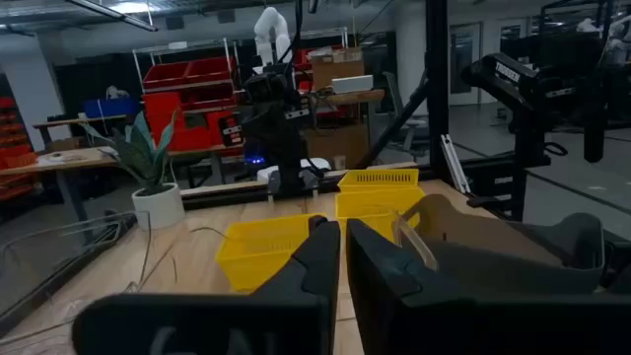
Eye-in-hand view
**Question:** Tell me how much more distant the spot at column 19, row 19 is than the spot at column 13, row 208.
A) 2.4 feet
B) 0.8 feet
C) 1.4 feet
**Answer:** A) 2.4 feet

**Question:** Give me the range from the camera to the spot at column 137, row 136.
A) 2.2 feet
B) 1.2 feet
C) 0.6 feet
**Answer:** A) 2.2 feet

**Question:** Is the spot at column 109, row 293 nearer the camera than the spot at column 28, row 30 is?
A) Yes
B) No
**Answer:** A) Yes

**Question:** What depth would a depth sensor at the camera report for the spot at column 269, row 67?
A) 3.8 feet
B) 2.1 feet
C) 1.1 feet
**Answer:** B) 2.1 feet

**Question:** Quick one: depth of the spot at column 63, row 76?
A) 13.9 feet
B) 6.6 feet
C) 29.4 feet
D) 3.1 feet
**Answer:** A) 13.9 feet

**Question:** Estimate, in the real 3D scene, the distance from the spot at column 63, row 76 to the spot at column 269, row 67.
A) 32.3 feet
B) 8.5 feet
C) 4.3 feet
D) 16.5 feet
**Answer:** D) 16.5 feet

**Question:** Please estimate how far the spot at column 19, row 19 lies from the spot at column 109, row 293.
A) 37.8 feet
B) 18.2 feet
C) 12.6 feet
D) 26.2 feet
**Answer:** B) 18.2 feet

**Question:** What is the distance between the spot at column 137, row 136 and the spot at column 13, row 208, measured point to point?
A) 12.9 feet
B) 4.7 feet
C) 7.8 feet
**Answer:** A) 12.9 feet

